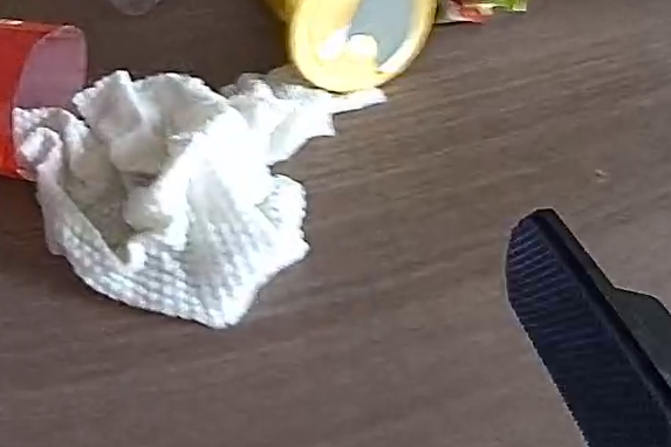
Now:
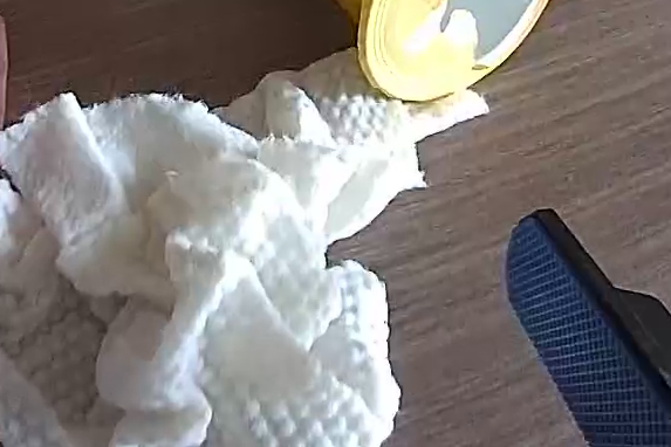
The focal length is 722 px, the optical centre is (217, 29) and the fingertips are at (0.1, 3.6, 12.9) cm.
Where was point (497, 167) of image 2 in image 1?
[386, 131]
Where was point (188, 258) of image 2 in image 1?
[178, 143]
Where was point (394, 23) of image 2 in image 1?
[312, 39]
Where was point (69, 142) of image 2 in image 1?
[120, 96]
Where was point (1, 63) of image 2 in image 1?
[82, 65]
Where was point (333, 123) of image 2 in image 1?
[275, 94]
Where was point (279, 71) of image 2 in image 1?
[251, 73]
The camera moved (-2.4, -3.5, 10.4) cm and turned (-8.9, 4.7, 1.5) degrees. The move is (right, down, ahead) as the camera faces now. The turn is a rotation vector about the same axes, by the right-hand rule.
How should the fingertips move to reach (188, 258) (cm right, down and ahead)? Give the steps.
In image 1: (178, 143)
Lens distortion: small
Corrected for the turn = (178, 143) rotated by (8.9, -4.7, -1.5) degrees = (120, 32)
Disparity in y = 32 - 258 = -226 px
Pixels from centre = 32 - 29 = 3 px
Depth = (focal length · move down - pixels from centre · move ahead) / disparity = (722 · (-3.5) - 3 · 10.4) / (-226) = (-2527 - 31.2) / (-226) = -2558.2 / (-226) = 11.3 cm
Right of the camera = (x - centre x) · depth / focal length = (188 - 217) · 11.3 / 722 = -0.5 cm
Down from the camera = (y - centre y) · depth / focal length = (258 - 29) · 11.3 / 722 = 3.6 cm
From the fingertips = (right, down, depth) - fingertips = (-0.5, 3.6, 11.3) - (0.1, 3.6, 12.9) = (-0.6, 0.0, -1.6) cm
Between the fingers? yes
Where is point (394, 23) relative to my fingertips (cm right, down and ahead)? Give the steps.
In image 1: (312, 39)
Lens distortion: small
Corrected for the turn = (312, 39) rotated by (8.9, -4.7, -1.5) degrees = (252, -75)
Disparity in x = 252 - 394 = -142 px
Pixels from centre = 252 - 217 = 35 px
Depth = (focal length · move right - pixels from centre · move ahead) / disparity = (722 · (-2.4) - 35 · 10.4) / (-142) = (-1732.8 - 364) / (-142) = -2096.8 / (-142) = 14.8 cm
Right of the camera = (x - centre x) · depth / focal length = (394 - 217) · 14.8 / 722 = 3.6 cm
Down from the camera = (y - centre y) · depth / focal length = (23 - 29) · 14.8 / 722 = -0.1 cm
From the fingertips = (right, down, depth) - fingertips = (3.6, -0.1, 14.8) - (0.1, 3.6, 12.9) = (3.5, -3.7, 1.9) cm
Between the fingers? no
